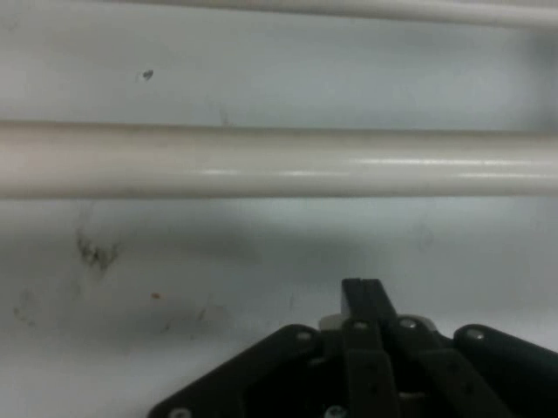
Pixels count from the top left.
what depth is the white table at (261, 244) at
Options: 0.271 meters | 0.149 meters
0.271 meters
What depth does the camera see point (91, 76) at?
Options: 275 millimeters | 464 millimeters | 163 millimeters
275 millimeters
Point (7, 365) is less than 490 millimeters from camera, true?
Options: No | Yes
Yes
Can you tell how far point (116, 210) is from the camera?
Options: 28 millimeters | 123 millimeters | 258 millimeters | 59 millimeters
258 millimeters
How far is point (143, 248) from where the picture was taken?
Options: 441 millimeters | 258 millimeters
258 millimeters
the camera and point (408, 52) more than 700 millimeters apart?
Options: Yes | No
No
